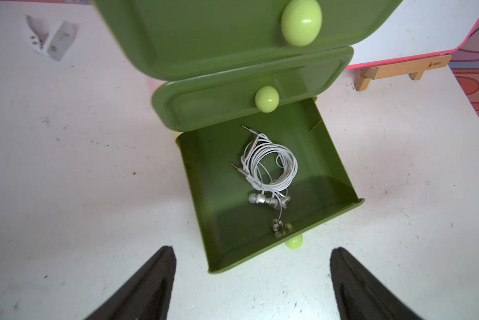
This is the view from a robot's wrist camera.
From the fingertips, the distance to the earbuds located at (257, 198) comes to 15.6 centimeters.
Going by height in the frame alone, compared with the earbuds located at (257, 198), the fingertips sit lower.
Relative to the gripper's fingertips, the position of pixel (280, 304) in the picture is lower.
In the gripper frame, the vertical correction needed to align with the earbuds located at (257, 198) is 7.6 centimeters down.
